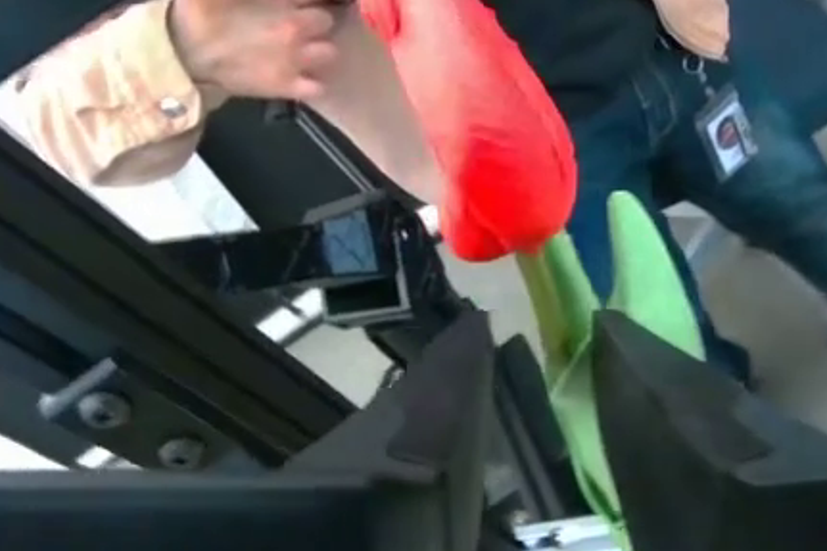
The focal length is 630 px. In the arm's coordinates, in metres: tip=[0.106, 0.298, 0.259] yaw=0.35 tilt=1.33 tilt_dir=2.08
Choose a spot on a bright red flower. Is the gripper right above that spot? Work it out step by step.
Bright red flower: pixel (469, 108)
Spot straight below the gripper: (555, 346)
Offset right in the picture ≈ 0.009 m (as if seen from straight overhead; perspective puts the point's pixel left of the landing spot)
Offset up in the picture ≈ 0.010 m
Picture right, in the arm's axes = (cos(yaw), sin(yaw)) = (cos(0.35), sin(0.35)) = (0.939, 0.343)
Picture up, in the arm's axes = (-sin(yaw), cos(yaw)) = (-0.343, 0.939)
Move = offset right · picture right + offset up · picture up = 0.009 · (0.939, 0.343) + 0.010 · (-0.343, 0.939) = (0.005, 0.012) m
Target = tip + move = (0.106, 0.298) + (0.005, 0.012) = (0.111, 0.310) m
Length of the move = √(0.005² + 0.012²) = 0.013 m
Lined up (within 0.02 m)? 0.013 < 0.02, so yes
